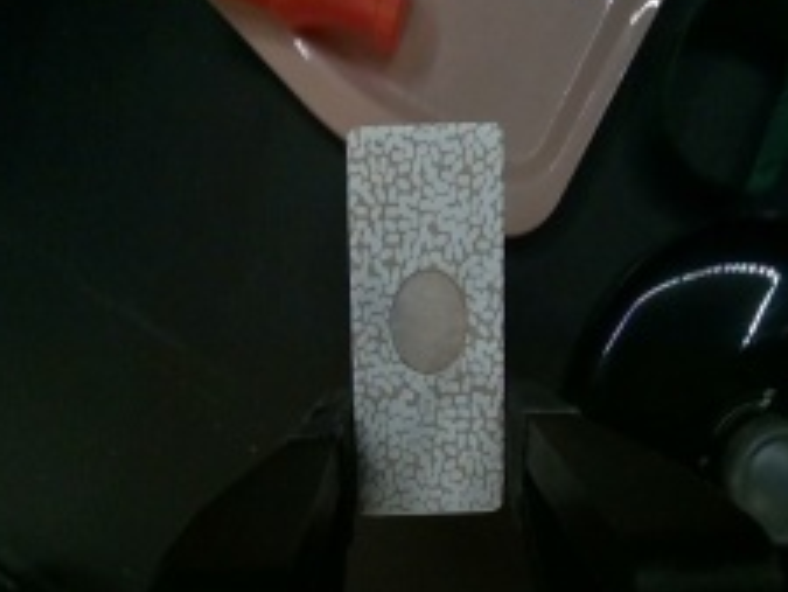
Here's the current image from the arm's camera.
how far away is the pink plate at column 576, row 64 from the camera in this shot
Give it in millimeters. 176 mm
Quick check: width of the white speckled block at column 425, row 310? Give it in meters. 0.034 m
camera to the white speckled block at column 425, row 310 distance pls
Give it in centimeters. 12.2 cm
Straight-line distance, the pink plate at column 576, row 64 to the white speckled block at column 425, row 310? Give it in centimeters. 9.6 cm
